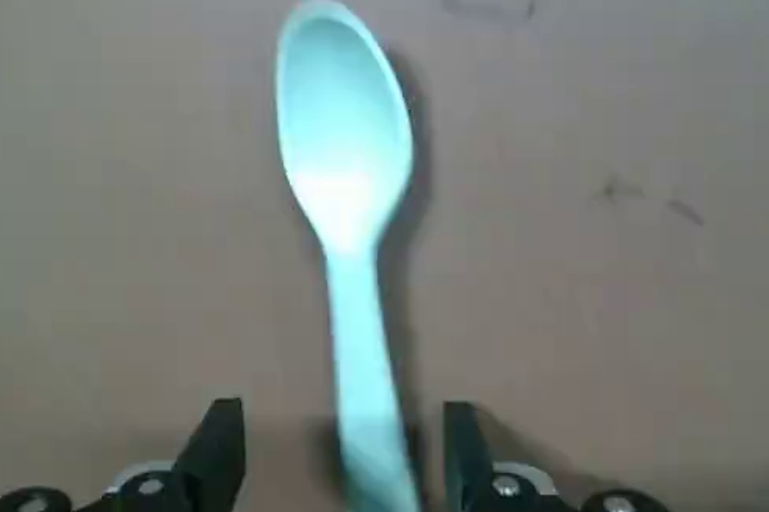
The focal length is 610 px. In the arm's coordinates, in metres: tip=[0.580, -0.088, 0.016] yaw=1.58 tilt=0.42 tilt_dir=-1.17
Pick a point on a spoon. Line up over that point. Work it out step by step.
Spoon: at (345, 155)
Going straight down, the gripper lands at: (346, 424)
Offset right in the image ≈ 0.001 m
Offset up in the image ≈ 0.069 m
Image right, in the arm's axes = (cos(yaw), sin(yaw)) = (cos(1.58), sin(1.58)) = (-0.009, 1.000)
Image up, in the arm's axes = (-sin(yaw), cos(yaw)) = (-1.000, -0.009)
Move = offset right × image right + offset up × image up = 0.001 × (-0.009, 1.000) + 0.069 × (-1.000, -0.009) = (-0.069, 0.000) m
Target = tip + move = (0.580, -0.088) + (-0.069, 0.000) = (0.511, -0.088) m
Distance to move = √((-0.069)² + 0.000²) = 0.069 m
Lined up to begin with (within 0.02 m)? 0.069 ≥ 0.02, so no
